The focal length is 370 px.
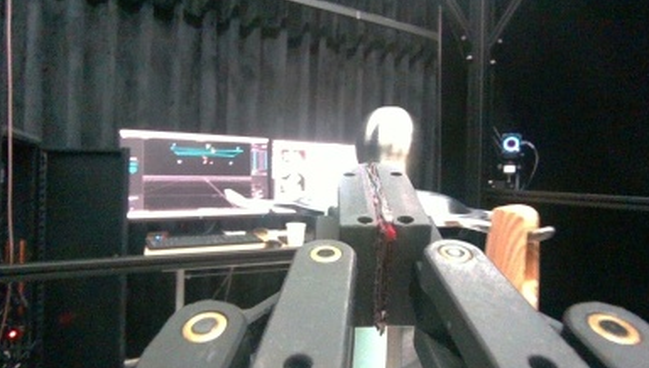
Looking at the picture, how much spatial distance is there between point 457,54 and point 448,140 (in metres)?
0.347

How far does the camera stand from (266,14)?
2.021 metres

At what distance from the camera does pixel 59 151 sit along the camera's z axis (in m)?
1.578

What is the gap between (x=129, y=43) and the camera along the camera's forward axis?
1.815 metres

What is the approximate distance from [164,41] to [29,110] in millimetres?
671

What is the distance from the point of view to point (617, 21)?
3.491ft

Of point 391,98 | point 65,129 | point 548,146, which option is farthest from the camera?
point 391,98

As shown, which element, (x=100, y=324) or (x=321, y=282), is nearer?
(x=321, y=282)

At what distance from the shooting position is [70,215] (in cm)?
158.7

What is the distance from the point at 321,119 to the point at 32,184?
1429mm

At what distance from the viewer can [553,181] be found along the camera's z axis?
1263 mm

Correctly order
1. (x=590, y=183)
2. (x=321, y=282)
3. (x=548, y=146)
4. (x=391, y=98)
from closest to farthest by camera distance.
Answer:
(x=321, y=282), (x=590, y=183), (x=548, y=146), (x=391, y=98)

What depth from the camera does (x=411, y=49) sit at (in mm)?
2424

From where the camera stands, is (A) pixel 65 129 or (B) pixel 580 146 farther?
(A) pixel 65 129

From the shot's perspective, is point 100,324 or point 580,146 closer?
point 580,146

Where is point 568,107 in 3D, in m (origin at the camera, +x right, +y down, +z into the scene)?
(0.824, -0.259, 1.206)

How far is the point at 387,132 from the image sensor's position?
15.6 centimetres

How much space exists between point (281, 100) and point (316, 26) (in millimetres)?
506

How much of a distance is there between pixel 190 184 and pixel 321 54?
112.5 cm

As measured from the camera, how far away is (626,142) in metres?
1.059

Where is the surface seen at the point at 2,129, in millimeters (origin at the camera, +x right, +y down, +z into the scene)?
(-983, -168, 1143)

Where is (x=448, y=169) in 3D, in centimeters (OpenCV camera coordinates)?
(50.6, -5.8, 147.9)

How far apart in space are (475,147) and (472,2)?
57.7 centimetres
